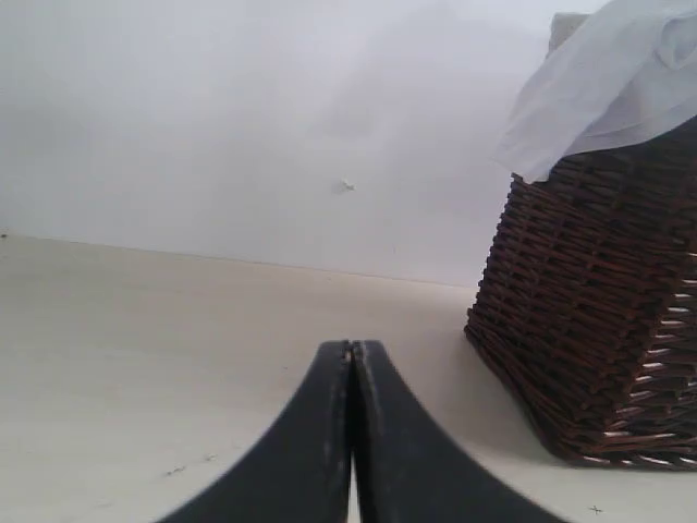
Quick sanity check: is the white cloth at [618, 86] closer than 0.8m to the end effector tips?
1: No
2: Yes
2
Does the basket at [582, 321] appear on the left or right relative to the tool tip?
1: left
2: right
2
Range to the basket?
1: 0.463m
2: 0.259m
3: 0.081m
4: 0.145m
1
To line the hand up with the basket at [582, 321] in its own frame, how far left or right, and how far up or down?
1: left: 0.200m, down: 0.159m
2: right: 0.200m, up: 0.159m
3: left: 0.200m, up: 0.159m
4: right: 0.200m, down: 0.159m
4
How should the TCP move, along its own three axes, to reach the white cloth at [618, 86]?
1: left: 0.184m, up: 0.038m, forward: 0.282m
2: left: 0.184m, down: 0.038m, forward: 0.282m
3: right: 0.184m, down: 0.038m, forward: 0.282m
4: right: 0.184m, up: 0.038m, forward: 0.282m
4
